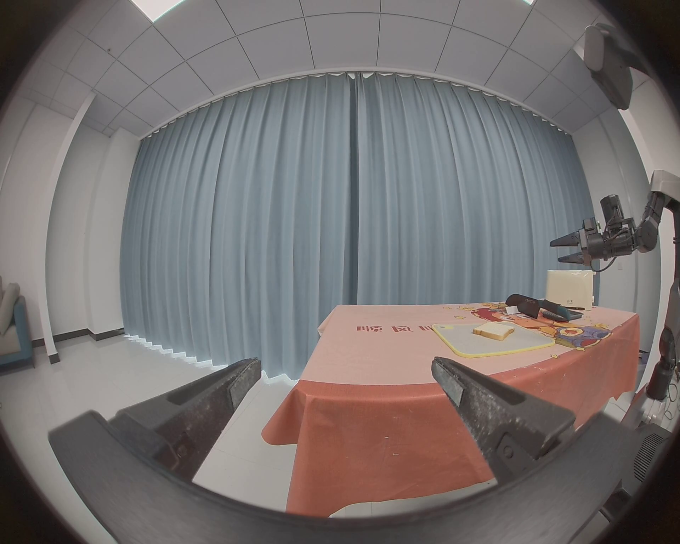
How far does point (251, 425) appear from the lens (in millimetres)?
828

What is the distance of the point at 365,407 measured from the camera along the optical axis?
0.612 feet

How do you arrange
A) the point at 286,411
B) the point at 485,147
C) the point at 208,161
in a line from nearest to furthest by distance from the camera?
the point at 286,411 → the point at 485,147 → the point at 208,161

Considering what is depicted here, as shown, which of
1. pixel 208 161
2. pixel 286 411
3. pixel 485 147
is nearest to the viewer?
pixel 286 411

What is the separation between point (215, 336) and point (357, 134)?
208.8 cm

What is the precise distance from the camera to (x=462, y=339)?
345mm

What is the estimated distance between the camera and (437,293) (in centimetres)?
124.2

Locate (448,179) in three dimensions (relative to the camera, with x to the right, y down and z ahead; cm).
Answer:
(85.0, -72.1, 122.3)

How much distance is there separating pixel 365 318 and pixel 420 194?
1116 millimetres

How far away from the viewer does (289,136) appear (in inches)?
51.64

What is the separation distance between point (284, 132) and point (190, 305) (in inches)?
69.29

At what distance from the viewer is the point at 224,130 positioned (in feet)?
4.452

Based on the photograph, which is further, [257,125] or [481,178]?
[257,125]

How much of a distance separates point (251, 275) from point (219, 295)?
37.3 centimetres

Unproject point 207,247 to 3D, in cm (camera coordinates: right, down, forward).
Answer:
(-113.7, -20.3, 137.0)

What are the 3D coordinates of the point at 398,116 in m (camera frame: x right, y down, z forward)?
(0.515, -1.355, 1.269)

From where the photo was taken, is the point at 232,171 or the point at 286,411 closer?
the point at 286,411

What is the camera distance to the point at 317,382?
22.6 cm

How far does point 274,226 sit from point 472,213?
5.088 ft

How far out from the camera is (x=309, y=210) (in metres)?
1.308

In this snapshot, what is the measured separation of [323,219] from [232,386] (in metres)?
1.288

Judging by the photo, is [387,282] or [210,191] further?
[210,191]

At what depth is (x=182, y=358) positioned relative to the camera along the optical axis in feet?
4.555
